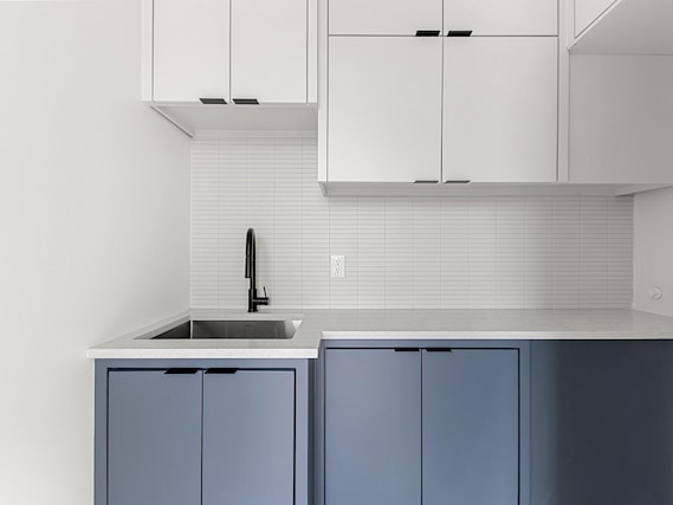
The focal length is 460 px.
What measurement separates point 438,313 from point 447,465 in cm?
64

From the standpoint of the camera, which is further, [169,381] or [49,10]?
[169,381]

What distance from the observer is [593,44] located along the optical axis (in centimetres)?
174

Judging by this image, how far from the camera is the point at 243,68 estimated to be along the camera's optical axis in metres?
1.77

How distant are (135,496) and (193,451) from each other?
223 mm

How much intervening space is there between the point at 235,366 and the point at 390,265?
3.32ft

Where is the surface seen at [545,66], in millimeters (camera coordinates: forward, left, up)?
(1810, -836, 741)

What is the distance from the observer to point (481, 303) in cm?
220

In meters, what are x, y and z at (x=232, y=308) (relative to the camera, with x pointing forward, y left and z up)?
(2.24, 0.50, -0.27)

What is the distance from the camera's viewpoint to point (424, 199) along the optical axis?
2193 millimetres

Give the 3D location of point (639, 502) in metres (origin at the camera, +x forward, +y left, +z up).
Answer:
(1.62, -1.09, -0.90)

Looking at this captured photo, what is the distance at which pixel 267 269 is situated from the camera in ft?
7.30

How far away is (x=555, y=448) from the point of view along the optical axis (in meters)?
1.62

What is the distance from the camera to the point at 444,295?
220cm

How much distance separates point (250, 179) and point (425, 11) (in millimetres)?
1062

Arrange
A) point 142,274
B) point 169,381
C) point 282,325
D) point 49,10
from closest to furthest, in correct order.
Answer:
point 49,10 → point 169,381 → point 142,274 → point 282,325

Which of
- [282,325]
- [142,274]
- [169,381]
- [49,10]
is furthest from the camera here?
[282,325]

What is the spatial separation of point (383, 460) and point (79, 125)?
1.45 meters

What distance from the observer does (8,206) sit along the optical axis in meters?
1.05

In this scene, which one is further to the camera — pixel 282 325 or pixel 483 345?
pixel 282 325

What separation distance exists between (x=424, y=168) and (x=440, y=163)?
0.07 meters

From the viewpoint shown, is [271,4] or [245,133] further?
[245,133]

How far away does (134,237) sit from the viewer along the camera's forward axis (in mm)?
1673
